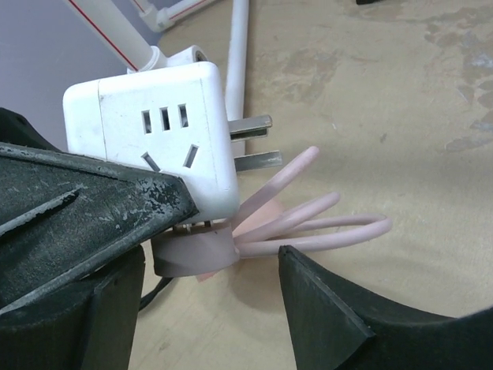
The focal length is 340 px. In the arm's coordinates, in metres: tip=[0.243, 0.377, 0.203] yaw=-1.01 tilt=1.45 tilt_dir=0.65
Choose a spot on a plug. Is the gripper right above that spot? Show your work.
Plug: pixel (146, 117)
Going straight down, the gripper lands at: (211, 254)
Offset right in the picture ≈ 0.010 m (measured parallel to the ground, though from here the point appears left of the landing spot)
Offset up in the picture ≈ 0.026 m
Picture right, in the arm's axes = (cos(yaw), sin(yaw)) = (cos(-1.01), sin(-1.01)) = (0.532, -0.847)
Picture up, in the arm's axes = (-sin(yaw), cos(yaw)) = (0.847, 0.532)
Move = offset right × picture right + offset up × picture up = 0.010 × (0.532, -0.847) + 0.026 × (0.847, 0.532) = (0.027, 0.005) m
New position = tip + move = (0.243, 0.377) + (0.027, 0.005) = (0.270, 0.382) m
Distance to move = √(0.027² + 0.005²) = 0.027 m
Lined up (within 0.02 m)? 0.027 ≥ 0.02, so no
